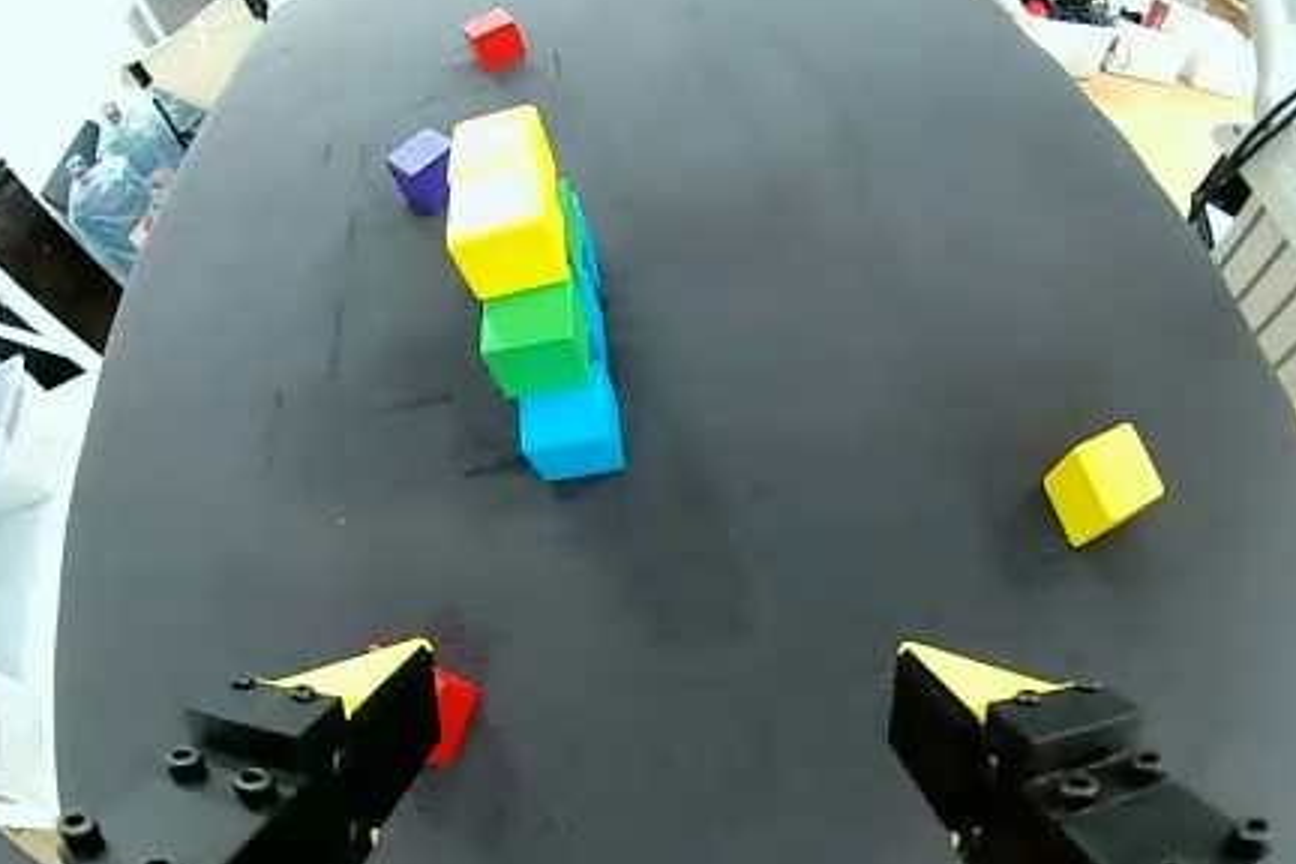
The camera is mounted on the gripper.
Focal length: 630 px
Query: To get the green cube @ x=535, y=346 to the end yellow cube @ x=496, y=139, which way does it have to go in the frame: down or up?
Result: Up.
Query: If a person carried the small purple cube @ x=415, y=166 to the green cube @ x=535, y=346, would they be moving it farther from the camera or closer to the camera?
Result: Closer.
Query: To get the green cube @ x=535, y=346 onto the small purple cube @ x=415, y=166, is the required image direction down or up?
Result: Up.
